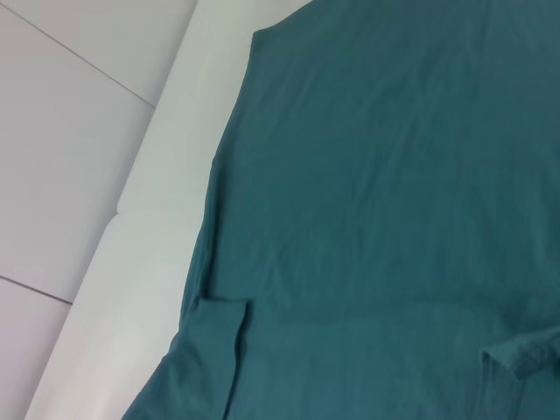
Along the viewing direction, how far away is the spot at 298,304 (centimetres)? Approximately 47 cm.
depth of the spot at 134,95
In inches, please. Approximately 39 in.
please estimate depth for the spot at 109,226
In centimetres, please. 89 cm, roughly.
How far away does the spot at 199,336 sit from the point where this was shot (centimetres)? Roughly 54 cm from the viewpoint.
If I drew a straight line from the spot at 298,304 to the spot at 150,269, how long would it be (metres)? Around 0.31 m, point to point.
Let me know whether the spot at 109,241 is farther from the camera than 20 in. Yes
